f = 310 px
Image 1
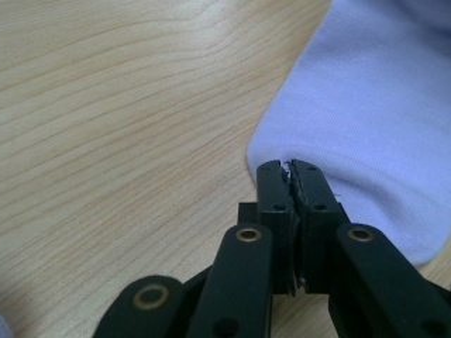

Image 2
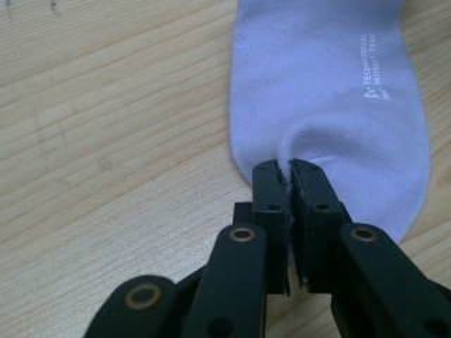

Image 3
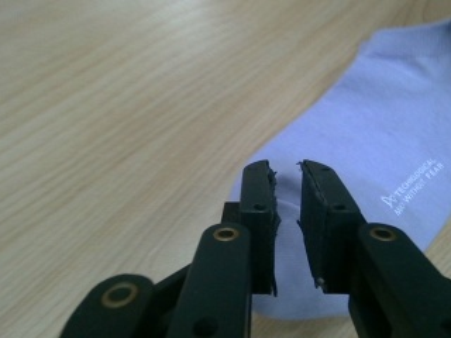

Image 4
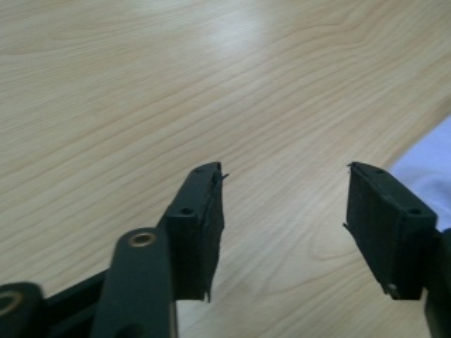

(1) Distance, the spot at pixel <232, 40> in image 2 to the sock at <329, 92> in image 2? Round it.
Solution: 6 cm
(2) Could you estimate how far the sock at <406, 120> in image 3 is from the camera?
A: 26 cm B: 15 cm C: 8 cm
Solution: B
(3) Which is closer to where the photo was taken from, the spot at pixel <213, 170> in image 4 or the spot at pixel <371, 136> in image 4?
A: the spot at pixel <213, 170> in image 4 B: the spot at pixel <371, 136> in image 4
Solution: A
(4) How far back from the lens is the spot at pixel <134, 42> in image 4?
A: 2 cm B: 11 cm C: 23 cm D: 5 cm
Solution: C
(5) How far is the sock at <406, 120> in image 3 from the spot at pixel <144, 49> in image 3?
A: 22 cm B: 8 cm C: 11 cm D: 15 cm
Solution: D
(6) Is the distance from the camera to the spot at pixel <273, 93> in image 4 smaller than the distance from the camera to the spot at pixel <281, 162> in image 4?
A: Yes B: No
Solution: B
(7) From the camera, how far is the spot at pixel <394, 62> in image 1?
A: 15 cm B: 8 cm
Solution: A
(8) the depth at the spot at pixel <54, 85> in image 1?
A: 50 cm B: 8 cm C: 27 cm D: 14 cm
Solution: D
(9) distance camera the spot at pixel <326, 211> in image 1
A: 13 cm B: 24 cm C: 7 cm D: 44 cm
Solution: C
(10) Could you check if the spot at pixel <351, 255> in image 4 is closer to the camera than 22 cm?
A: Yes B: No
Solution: A
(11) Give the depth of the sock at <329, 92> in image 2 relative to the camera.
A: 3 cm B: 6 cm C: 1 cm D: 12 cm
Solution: D
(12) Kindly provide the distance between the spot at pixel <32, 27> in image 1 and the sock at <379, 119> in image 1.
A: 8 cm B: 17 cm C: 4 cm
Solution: B
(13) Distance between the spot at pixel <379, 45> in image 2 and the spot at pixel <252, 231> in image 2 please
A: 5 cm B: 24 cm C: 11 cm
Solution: C
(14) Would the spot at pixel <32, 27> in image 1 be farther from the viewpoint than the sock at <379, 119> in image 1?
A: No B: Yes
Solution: B
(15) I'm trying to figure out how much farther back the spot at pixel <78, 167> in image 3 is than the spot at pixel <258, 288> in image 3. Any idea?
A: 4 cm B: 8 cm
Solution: B
